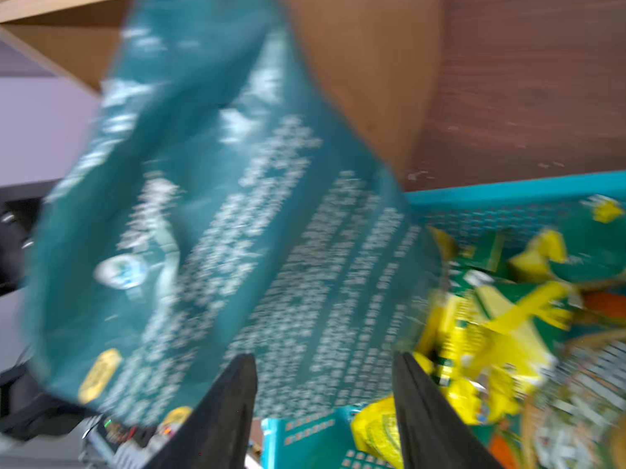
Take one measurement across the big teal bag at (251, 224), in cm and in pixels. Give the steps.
Real size ≈ 23.2 cm
Edges: (87, 150), (429, 305)
Size in the image = √((429 − 87)² + (305 − 150)²) = 375 px
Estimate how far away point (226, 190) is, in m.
0.132
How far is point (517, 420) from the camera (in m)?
0.198
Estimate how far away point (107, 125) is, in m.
0.111
